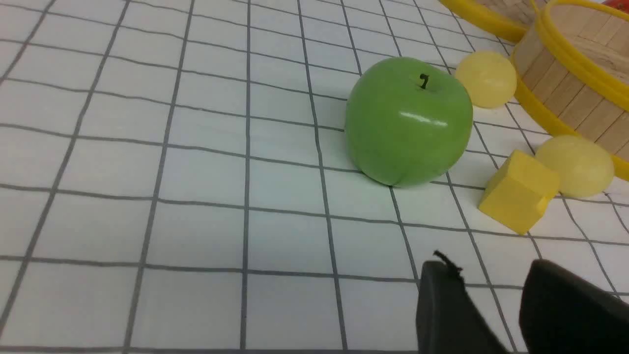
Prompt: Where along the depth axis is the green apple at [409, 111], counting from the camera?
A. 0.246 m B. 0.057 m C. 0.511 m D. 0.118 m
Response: A.

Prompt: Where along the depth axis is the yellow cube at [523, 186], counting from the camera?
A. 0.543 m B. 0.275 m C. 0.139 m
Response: B.

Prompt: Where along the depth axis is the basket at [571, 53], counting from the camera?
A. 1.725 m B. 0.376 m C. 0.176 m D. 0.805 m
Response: B.

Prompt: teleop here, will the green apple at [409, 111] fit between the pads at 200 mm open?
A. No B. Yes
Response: B.

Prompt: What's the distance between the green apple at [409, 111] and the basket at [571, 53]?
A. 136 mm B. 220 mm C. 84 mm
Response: B.

